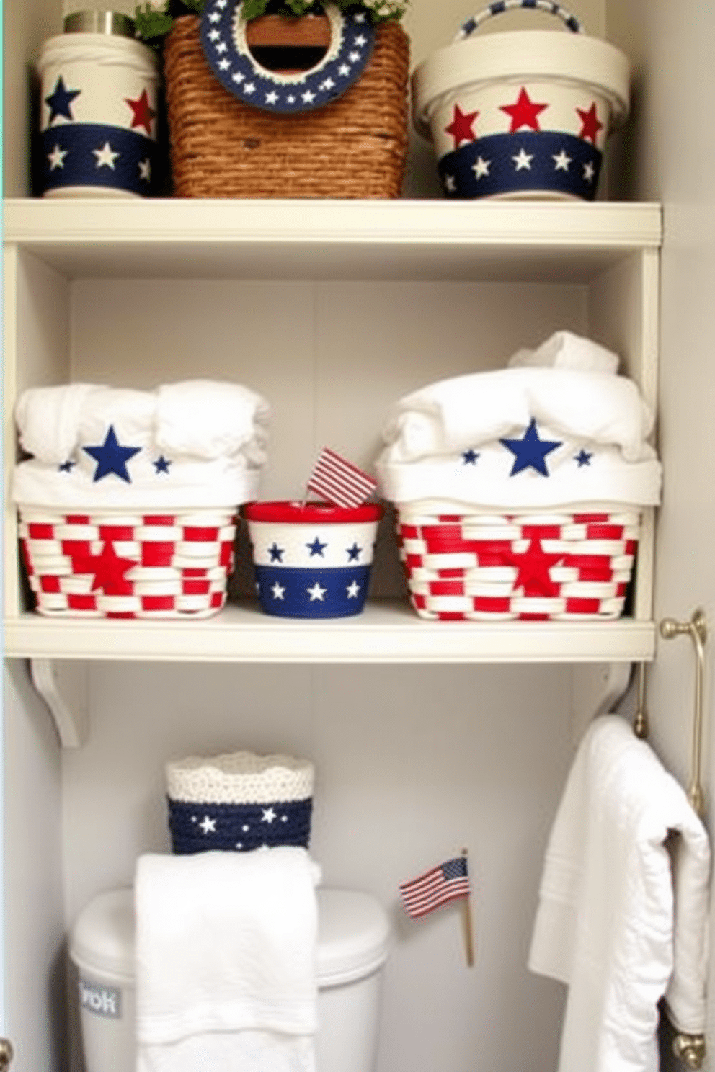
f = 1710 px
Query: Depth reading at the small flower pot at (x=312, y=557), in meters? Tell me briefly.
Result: 2.08 metres from the camera.
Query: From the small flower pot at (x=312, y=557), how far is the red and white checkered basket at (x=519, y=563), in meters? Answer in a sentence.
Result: My estimate is 0.25 metres.
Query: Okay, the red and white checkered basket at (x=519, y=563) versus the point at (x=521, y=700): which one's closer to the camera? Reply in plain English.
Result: The red and white checkered basket at (x=519, y=563), by the look of it.
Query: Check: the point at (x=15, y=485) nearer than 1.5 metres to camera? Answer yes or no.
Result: No.
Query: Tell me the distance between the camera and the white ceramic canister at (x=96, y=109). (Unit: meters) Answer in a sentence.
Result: The white ceramic canister at (x=96, y=109) sits about 2.07 metres away.
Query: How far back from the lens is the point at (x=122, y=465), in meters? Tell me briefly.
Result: Close to 2.04 metres.
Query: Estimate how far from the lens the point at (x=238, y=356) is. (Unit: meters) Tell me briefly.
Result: Roughly 2.32 metres from the viewpoint.
